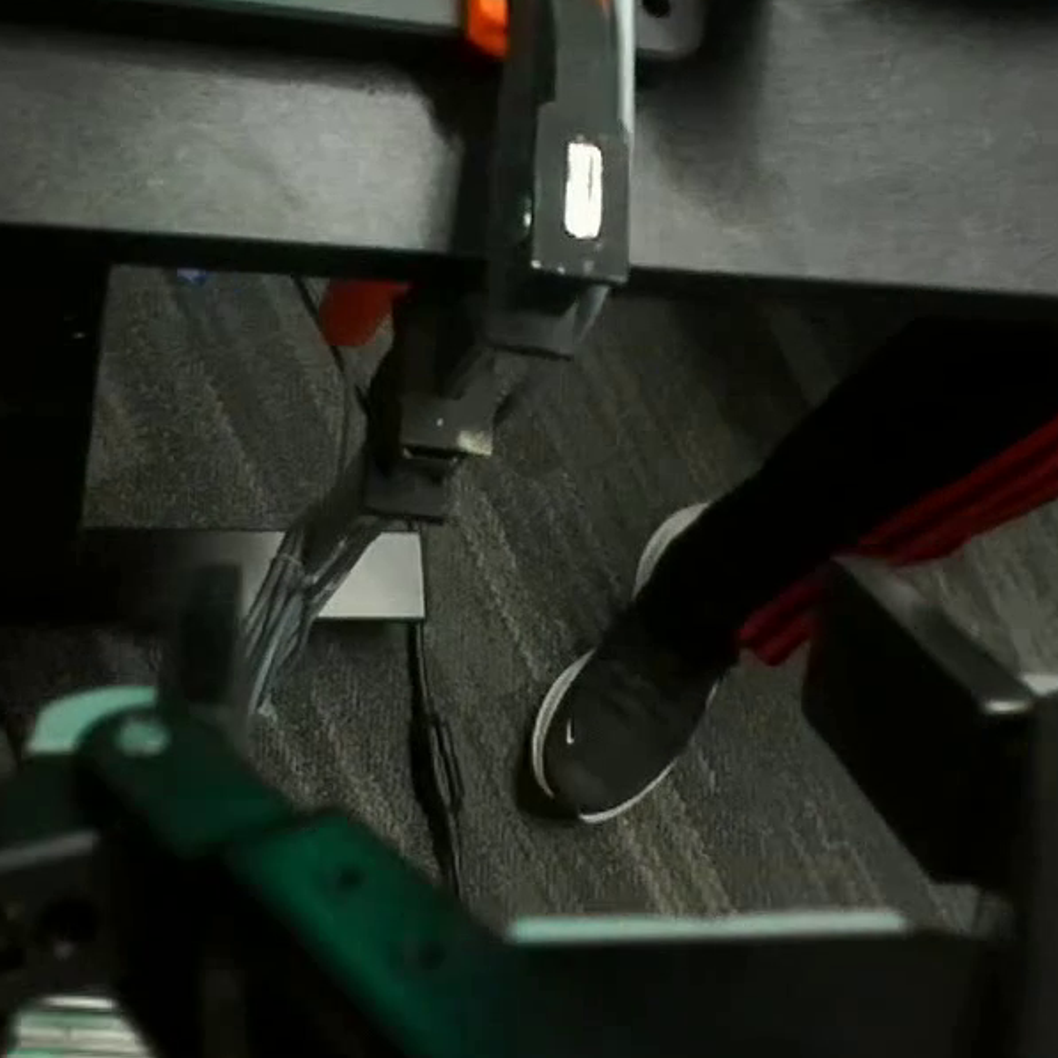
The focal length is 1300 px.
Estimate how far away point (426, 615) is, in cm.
125.4
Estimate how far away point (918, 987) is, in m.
0.087
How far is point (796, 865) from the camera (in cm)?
125.3
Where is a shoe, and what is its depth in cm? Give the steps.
Pixel: (626, 704)
Edges: (553, 807), (670, 645)
Size in pixels = √((670 − 553)² + (807 − 645)²) = 200 px
True size ≈ 18.4 cm
Depth = focal length × true size / size in pixels = 1300 × 18.4 / 200 = 119.6 cm
